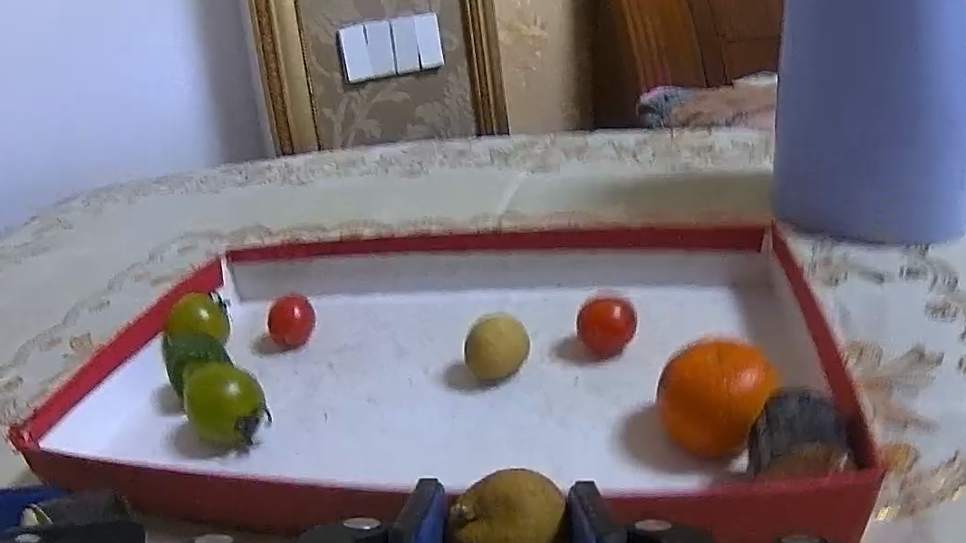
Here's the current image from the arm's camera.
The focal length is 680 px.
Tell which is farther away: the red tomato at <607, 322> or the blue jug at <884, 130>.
blue jug
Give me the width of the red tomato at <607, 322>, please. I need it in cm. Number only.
2.5
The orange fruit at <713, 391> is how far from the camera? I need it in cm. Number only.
21.7
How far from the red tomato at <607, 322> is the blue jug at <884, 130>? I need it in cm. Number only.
23.2
